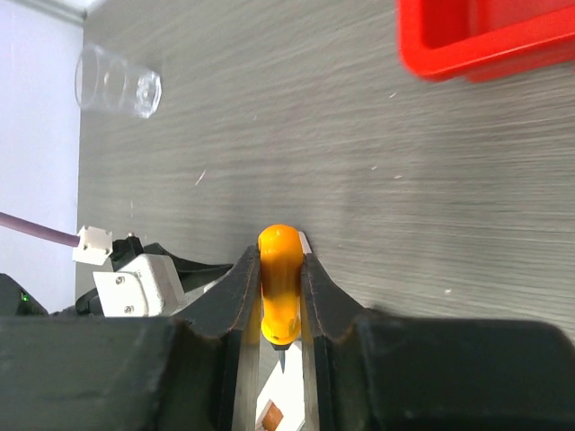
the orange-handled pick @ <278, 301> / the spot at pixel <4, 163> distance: 76.8 centimeters
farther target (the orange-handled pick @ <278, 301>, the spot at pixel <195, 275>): The spot at pixel <195, 275>
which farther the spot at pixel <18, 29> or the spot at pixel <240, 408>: The spot at pixel <18, 29>
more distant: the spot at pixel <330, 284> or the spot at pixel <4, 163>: The spot at pixel <4, 163>
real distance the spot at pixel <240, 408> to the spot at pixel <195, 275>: 26.7 centimeters
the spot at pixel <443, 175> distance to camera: 24.8 centimeters
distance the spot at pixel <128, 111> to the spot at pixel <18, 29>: 40.1 centimeters
